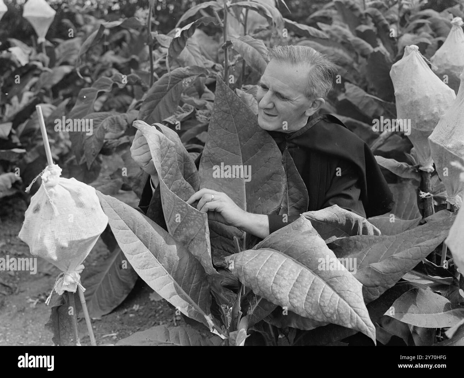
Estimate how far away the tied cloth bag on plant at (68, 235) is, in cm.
140.3
